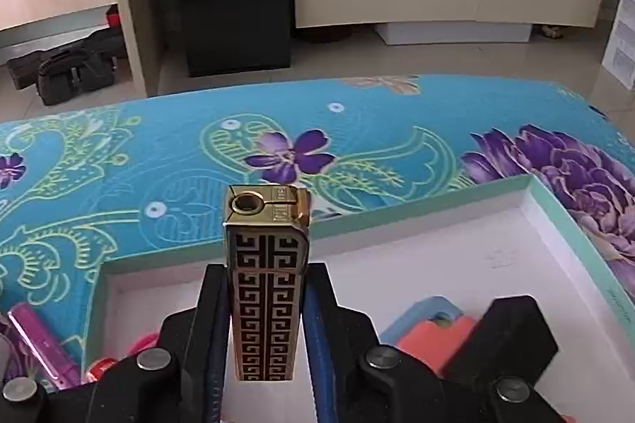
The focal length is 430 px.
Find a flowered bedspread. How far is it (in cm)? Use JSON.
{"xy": [404, 133], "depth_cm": 34.4}
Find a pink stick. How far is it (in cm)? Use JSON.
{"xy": [44, 341], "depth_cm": 22.1}
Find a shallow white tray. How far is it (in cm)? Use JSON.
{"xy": [569, 278], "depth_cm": 22.4}
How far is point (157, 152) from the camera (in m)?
0.35
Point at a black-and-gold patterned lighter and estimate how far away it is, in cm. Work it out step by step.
Position in the image: (266, 288)
Edges: (230, 282), (304, 282)
Size in pixels = 304 − 230 = 74 px
Real size ≈ 1.8 cm
Depth = focal length × real size / size in pixels = 430 × 1.8 / 74 = 10.5 cm
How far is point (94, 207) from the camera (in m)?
0.31
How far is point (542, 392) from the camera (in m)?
0.17
